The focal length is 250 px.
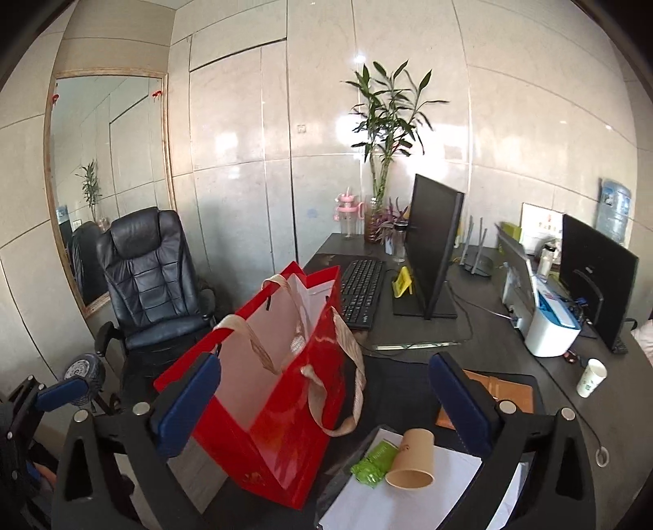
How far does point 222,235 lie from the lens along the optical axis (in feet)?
5.594

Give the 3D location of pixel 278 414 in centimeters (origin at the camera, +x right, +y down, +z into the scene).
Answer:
(-3.4, 10.4, 17.6)

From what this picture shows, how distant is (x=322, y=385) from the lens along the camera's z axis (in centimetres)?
21.4

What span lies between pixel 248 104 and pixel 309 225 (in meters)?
0.876

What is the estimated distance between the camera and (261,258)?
5.602 feet

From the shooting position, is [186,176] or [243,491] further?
[186,176]

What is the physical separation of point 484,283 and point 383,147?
0.820m

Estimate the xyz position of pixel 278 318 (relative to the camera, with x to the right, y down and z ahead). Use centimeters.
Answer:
(-5.5, 4.6, 31.3)

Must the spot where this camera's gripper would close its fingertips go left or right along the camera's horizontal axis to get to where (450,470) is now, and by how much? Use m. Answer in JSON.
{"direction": "right", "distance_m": 0.213}

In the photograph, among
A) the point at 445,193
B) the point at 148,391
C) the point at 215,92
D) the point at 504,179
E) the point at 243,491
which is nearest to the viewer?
the point at 243,491

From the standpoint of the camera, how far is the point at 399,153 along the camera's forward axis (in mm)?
1156

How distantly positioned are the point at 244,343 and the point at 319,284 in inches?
5.18

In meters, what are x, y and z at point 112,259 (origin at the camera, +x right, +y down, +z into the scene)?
(-1.031, -0.112, 0.912)

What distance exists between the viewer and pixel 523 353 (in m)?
0.505

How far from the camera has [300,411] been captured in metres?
0.217

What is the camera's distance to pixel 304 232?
1527 millimetres

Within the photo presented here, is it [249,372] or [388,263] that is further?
[388,263]

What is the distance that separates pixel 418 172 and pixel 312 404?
1.290 meters

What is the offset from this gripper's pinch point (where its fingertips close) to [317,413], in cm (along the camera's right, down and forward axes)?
(-0.5, 10.0, 10.7)

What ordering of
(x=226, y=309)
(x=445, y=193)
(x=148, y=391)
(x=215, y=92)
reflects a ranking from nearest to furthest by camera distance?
(x=445, y=193), (x=148, y=391), (x=215, y=92), (x=226, y=309)

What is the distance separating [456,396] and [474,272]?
100.9 centimetres

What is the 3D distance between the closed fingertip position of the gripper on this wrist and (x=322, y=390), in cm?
12.2

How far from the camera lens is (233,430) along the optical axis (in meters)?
0.156

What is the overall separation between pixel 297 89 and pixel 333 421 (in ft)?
4.972

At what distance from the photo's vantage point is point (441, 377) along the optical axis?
9.3 centimetres

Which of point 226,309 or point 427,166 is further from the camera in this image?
point 226,309

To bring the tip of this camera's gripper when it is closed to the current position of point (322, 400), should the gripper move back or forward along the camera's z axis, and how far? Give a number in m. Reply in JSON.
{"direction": "forward", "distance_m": 0.108}
